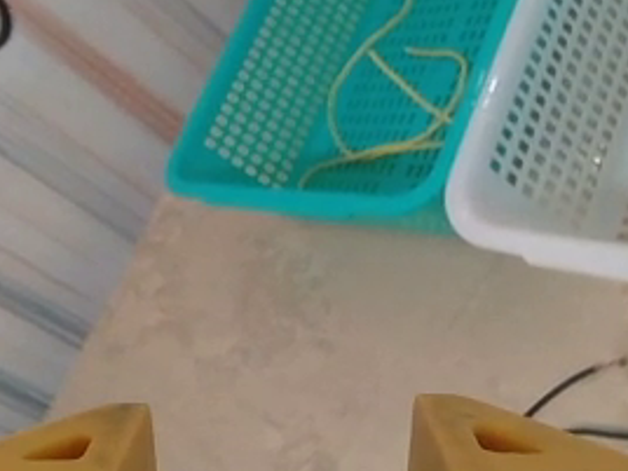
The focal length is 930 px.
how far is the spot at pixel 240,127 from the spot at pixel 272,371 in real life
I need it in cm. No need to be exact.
19
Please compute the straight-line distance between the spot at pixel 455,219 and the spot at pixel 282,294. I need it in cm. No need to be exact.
24
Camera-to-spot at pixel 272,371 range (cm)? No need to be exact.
68
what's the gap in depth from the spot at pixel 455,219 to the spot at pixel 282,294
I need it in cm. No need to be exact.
22
